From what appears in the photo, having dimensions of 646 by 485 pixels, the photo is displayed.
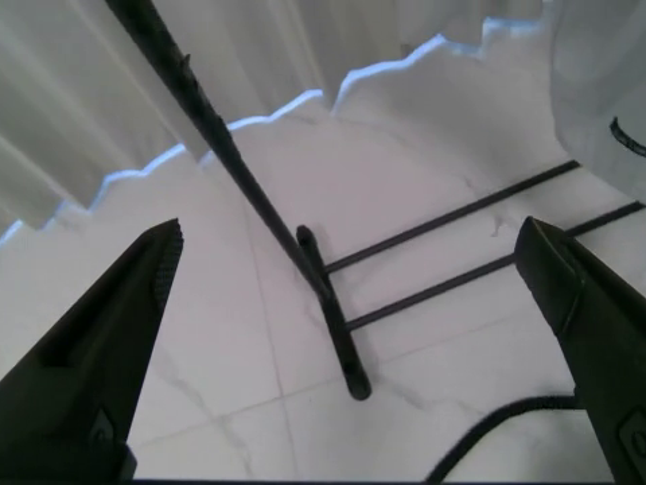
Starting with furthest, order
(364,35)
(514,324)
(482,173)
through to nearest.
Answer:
(364,35) > (482,173) > (514,324)

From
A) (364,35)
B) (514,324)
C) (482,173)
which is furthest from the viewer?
(364,35)

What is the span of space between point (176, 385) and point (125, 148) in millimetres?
714

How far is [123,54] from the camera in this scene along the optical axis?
0.973 m

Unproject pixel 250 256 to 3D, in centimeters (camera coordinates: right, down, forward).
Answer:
(-17.4, 3.4, 104.7)

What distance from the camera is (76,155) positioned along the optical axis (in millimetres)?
1206

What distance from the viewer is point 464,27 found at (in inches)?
46.38

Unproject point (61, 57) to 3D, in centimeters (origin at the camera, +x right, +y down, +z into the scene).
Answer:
(-61.4, -43.5, 100.0)

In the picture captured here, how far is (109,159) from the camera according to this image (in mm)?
1274

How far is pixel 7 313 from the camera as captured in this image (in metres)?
1.167

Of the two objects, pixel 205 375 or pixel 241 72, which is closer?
pixel 205 375

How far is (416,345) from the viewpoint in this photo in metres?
0.827

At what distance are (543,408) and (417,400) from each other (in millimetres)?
201

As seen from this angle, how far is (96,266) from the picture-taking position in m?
1.169

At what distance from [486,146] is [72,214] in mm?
1178

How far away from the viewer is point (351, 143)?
1.144 m

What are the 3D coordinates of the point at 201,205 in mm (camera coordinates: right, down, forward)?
(-333, -101, 1184)

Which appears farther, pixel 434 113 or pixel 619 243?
pixel 434 113

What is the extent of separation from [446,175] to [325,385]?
0.538 m

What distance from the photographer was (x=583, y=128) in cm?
58.4

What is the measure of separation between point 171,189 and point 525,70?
1.001m

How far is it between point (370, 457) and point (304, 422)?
13.6cm
